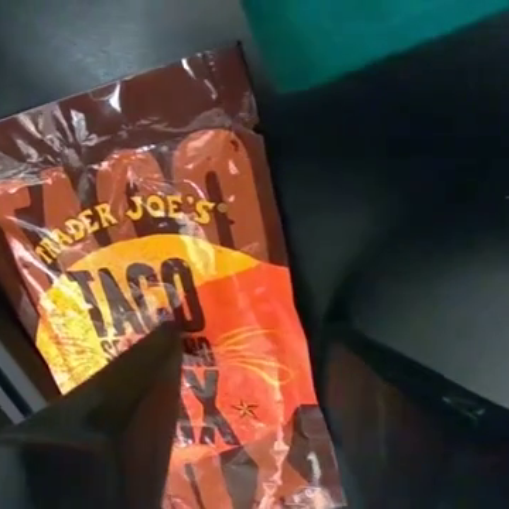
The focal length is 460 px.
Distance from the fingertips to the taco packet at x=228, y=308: 0.9 cm.
